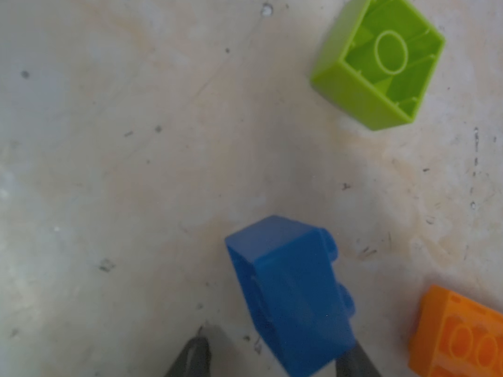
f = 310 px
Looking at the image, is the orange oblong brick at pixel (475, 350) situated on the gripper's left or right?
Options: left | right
right
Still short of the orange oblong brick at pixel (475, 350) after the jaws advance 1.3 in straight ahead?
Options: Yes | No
No
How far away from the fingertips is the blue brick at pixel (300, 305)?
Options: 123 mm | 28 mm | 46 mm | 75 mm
28 mm
